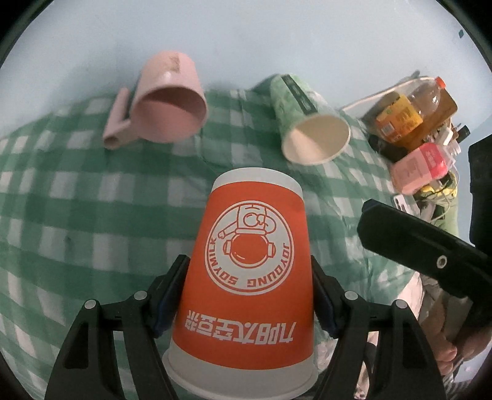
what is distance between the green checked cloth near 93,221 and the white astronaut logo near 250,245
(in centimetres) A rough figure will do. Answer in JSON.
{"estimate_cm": 15}

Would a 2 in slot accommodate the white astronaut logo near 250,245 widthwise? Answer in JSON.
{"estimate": true}

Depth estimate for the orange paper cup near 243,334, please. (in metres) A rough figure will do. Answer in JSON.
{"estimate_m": 0.06}

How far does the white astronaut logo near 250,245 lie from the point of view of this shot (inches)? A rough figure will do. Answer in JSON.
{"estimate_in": 3}

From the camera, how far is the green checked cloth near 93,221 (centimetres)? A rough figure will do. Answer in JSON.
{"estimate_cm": 13}

